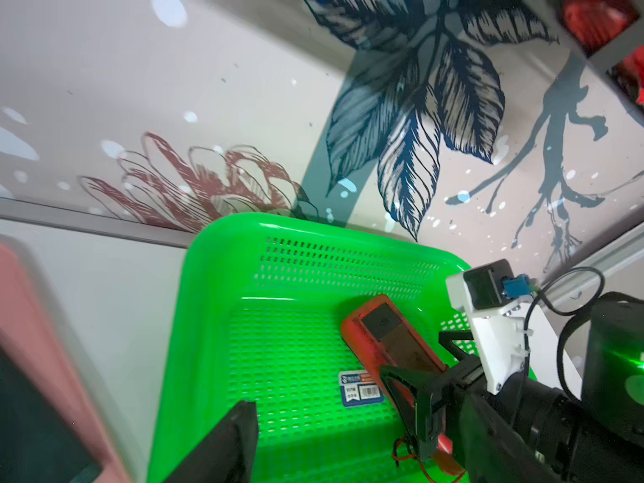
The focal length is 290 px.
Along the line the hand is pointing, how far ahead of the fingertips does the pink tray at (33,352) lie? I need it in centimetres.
approximately 9.4 cm

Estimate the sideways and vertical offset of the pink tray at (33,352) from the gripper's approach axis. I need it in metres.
left 0.243 m, down 0.072 m

